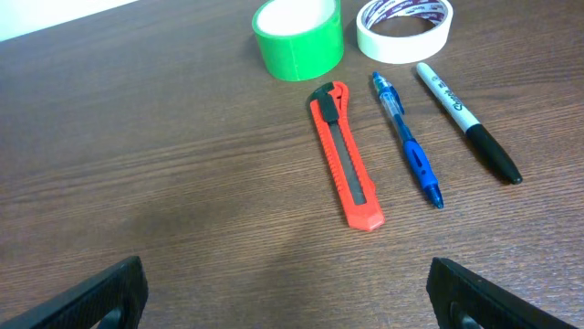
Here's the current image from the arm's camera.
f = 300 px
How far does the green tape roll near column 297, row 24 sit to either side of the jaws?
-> right by 0.7 centimetres
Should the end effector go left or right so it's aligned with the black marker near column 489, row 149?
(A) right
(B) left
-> A
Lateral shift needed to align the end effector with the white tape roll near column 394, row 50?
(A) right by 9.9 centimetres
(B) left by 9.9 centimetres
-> A
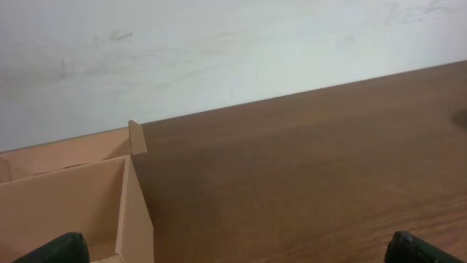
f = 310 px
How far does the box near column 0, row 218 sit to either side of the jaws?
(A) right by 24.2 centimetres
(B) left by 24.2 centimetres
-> B
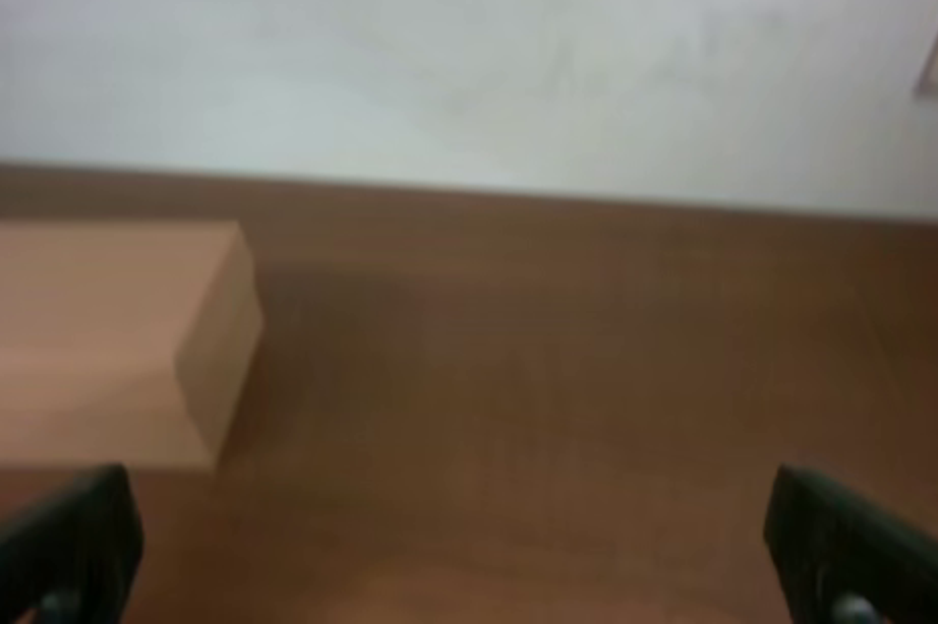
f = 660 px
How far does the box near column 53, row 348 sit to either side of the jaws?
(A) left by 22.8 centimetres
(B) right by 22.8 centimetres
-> A
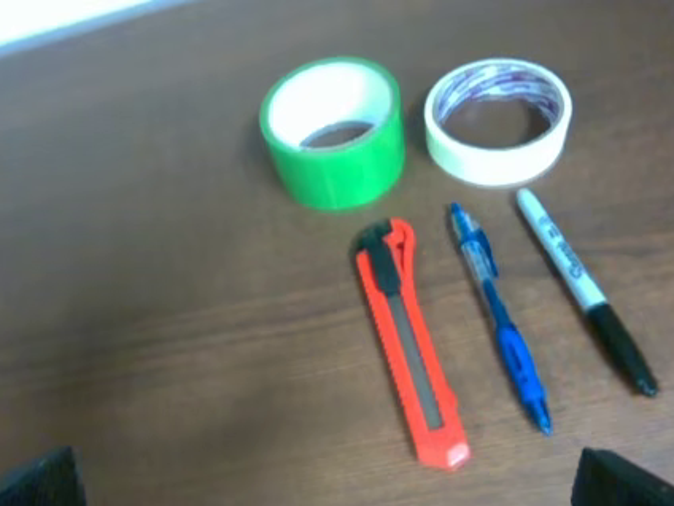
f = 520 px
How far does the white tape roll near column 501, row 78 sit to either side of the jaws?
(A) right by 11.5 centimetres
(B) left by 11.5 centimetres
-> A
